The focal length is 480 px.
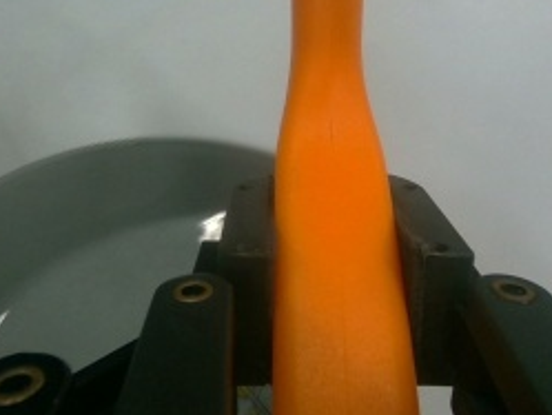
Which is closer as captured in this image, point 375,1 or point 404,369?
point 404,369

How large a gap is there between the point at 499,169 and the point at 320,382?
0.490 ft

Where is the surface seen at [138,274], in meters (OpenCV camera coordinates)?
(-0.052, 0.025, 0.184)

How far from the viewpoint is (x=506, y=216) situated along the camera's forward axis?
17.8cm

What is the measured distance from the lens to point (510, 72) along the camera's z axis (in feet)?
0.702

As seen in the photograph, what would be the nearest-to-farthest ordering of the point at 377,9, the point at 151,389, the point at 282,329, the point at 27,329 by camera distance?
the point at 151,389 → the point at 282,329 → the point at 27,329 → the point at 377,9

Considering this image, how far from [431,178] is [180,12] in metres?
0.168

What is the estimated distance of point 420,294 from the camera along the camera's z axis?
3.01 inches

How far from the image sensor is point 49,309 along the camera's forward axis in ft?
0.592

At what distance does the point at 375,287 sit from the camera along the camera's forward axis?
0.079m

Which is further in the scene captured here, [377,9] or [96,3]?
[96,3]

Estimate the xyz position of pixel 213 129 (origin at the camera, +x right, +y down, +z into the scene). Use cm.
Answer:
(-2.8, -3.5, 21.7)

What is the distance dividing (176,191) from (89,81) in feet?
0.323

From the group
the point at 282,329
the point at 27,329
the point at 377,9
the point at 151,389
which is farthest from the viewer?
the point at 377,9

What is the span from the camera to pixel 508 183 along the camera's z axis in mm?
185

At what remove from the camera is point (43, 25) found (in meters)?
0.273

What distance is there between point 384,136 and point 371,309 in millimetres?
138

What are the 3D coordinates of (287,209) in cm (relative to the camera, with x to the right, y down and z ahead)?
(0.2, 0.0, 9.1)

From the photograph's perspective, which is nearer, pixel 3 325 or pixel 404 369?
pixel 404 369

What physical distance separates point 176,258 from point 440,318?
0.412 ft

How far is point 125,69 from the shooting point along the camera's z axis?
0.808 ft

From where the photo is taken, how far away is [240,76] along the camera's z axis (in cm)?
23.3
